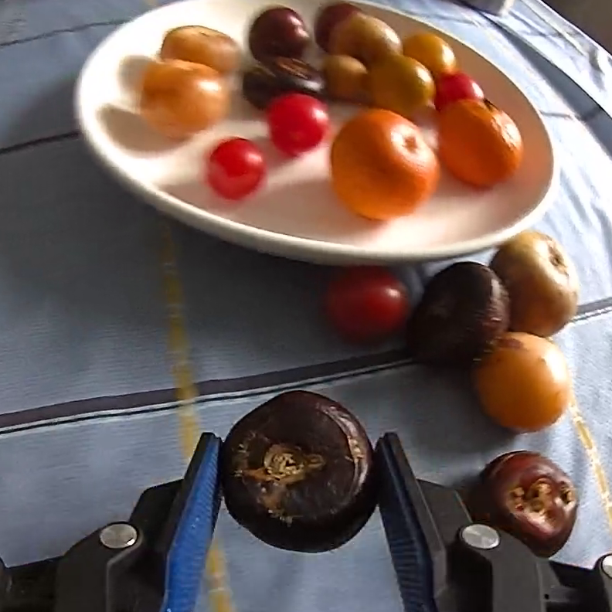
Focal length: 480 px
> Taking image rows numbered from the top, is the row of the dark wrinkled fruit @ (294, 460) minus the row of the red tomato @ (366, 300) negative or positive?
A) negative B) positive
B
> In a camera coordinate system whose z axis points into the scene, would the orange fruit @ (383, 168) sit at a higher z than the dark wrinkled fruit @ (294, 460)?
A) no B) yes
B
